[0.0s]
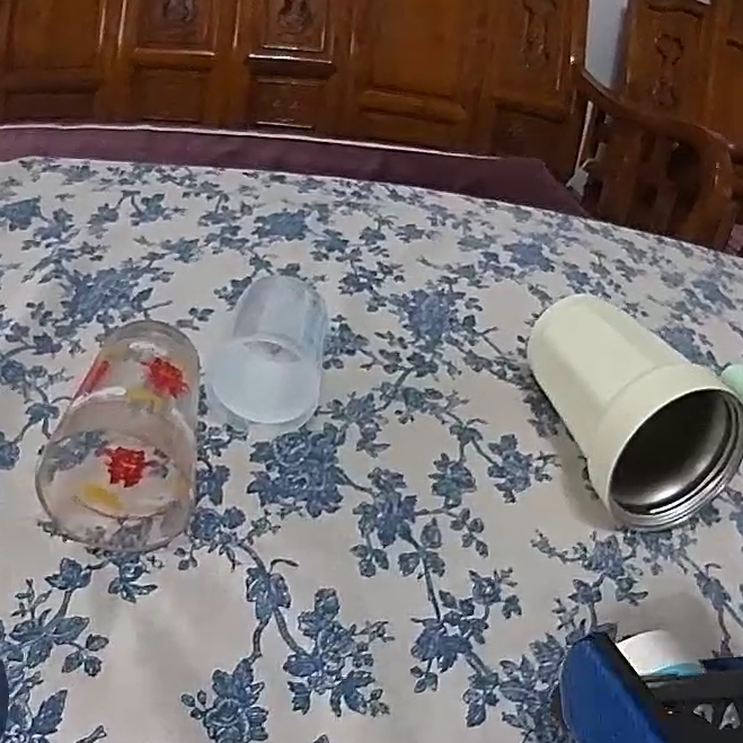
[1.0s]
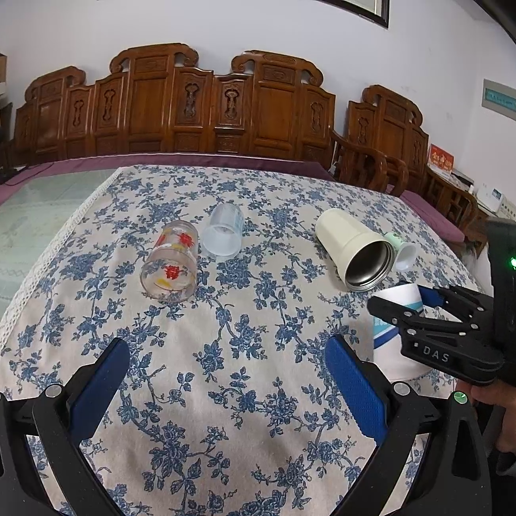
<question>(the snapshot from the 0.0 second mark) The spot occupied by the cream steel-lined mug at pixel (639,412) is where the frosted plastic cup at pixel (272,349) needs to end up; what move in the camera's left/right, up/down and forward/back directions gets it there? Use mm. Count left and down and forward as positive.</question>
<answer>[-172, 32, -51]</answer>
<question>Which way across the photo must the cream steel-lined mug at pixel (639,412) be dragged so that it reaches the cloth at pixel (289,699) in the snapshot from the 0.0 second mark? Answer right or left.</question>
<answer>left</answer>
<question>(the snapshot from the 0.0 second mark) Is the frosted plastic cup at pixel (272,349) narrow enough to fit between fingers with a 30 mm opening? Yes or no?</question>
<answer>no</answer>
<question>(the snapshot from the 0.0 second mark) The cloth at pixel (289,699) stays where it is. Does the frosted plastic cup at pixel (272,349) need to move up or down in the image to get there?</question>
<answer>down</answer>
